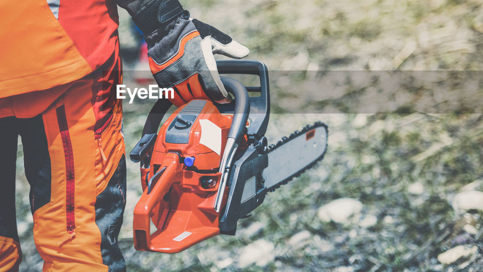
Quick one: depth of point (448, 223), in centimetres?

About 127 centimetres.

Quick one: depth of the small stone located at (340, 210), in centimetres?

About 137 centimetres.

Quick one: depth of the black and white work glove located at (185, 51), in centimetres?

About 94 centimetres.

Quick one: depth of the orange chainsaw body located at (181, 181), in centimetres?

About 94 centimetres.

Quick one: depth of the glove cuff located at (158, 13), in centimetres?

About 93 centimetres.

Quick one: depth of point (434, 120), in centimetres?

About 158 centimetres.

